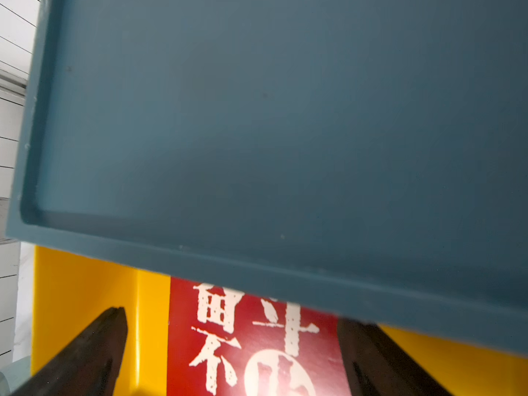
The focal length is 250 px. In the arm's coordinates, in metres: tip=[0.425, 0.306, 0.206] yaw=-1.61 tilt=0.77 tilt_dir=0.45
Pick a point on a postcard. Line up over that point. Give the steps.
Postcard: at (249, 352)
Where the gripper would land: (258, 301)
Offset right in the image ≈ -0.006 m
Offset up in the image ≈ -0.024 m
Image right, in the arm's axes = (cos(yaw), sin(yaw)) = (cos(-1.61), sin(-1.61)) = (-0.039, -0.999)
Image up, in the arm's axes = (-sin(yaw), cos(yaw)) = (0.999, -0.039)
Move = offset right × image right + offset up × image up = -0.006 × (-0.039, -0.999) + (-0.024) × (0.999, -0.039) = (-0.024, 0.007) m
Target = tip + move = (0.425, 0.306) + (-0.024, 0.007) = (0.401, 0.313) m
Distance to move = √((-0.024)² + 0.007²) = 0.025 m
Lined up already (within 0.02 m)? 0.025 ≥ 0.02, so no
